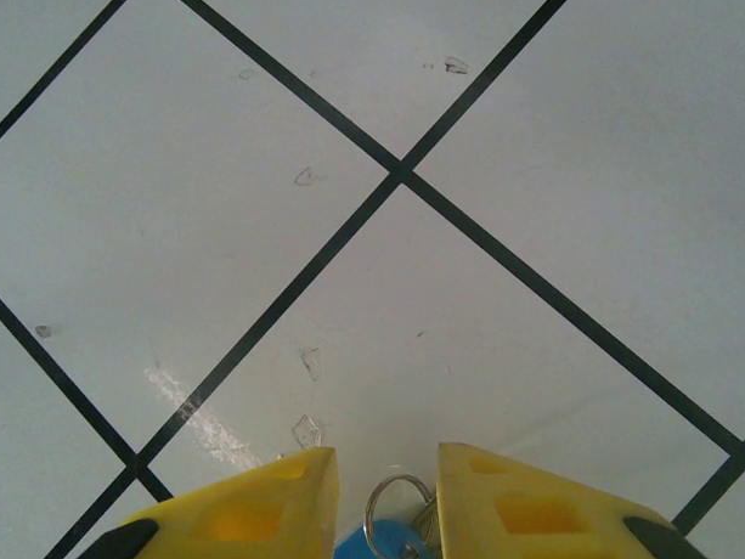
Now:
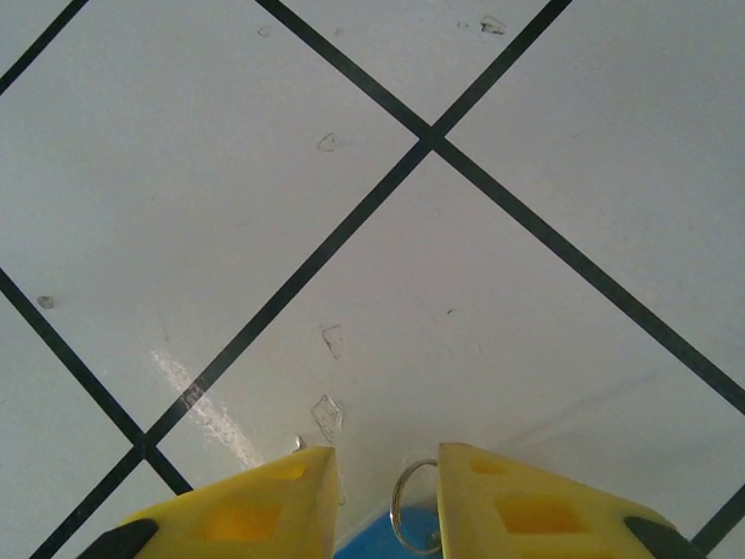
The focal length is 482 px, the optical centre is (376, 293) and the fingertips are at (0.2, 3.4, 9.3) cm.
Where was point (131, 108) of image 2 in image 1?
[121, 147]
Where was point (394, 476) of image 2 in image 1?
[368, 491]
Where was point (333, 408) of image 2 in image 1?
[313, 427]
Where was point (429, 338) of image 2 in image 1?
[401, 359]
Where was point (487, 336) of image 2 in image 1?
[455, 356]
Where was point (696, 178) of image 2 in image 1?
[647, 205]
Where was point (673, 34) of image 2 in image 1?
[623, 72]
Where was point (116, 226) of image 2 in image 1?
[108, 259]
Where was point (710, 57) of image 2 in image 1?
[658, 94]
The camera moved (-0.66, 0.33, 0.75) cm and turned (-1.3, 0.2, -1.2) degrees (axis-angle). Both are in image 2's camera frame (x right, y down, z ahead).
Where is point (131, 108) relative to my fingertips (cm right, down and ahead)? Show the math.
Same point in image 1: (121, 147)
Lens distortion: small
Without the rotation = (121, 147) rotated by (1.3, -0.2, 1.2) degrees = (120, 129)
Shift in y = 129 - 108 = 21 px
Pixels from centre = 129 - 293 = -164 px
Depth = (focal length * move down - pixels from centre * move ahead) / shift = (482 * 0.33 - (-164) * 0.75) / 21 = (159.06 - (-123)) / 21 = 282.06 / 21 = 13.4 cm
Right of the camera = (x - centre x) * depth / focal length = (131 - 376) * 13.4 / 482 = -6.8 cm
Down from the camera = (y - centre y) * depth / focal length = (108 - 293) * 13.4 / 482 = -5.1 cm
From the fingertips = (right, down, depth) - fingertips = (-6.8, -5.1, 13.4) - (0.2, 3.4, 9.3) = (-7.0, -8.5, 4.1) cm
Is that point where the fingertips would close? no
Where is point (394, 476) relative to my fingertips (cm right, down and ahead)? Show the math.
Same point in image 1: (368, 491)
Lens distortion: small
Without the rotation = (368, 491) rotated by (1.3, -0.2, 1.2) degrees = (362, 478)
Shift in x = 362 - 394 = -32 px
Pixels from centre = 362 - 376 = -14 px
Depth = (focal length * move right - pixels from centre * move ahead) / shift = (482 * (-0.66) - (-14) * 0.75) / (-32) = (-318.12 - (-10.5)) / (-32) = -307.62 / (-32) = 9.6 cm
Right of the camera = (x - centre x) * depth / focal length = (394 - 376) * 9.6 / 482 = 0.4 cm
Down from the camera = (y - centre y) * depth / focal length = (476 - 293) * 9.6 / 482 = 3.6 cm
From the fingertips = (right, down, depth) - fingertips = (0.4, 3.6, 9.6) - (0.2, 3.4, 9.3) = (0.2, 0.2, 0.3) cm
Is that point where the fingertips would close? yes
